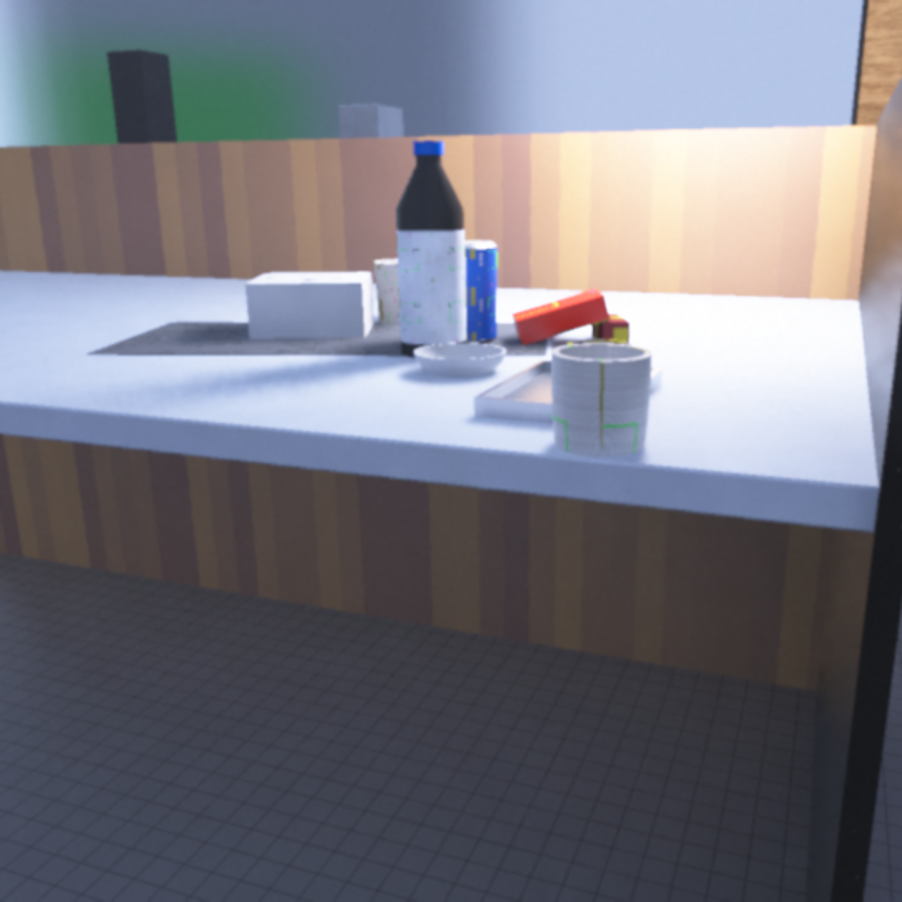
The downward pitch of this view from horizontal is 16°.
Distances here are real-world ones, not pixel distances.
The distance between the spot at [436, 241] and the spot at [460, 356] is 12 centimetres.
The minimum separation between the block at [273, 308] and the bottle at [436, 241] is 10 centimetres.
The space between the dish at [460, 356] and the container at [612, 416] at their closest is 20 centimetres.
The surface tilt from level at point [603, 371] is 90°.
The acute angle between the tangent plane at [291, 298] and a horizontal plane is 90°.
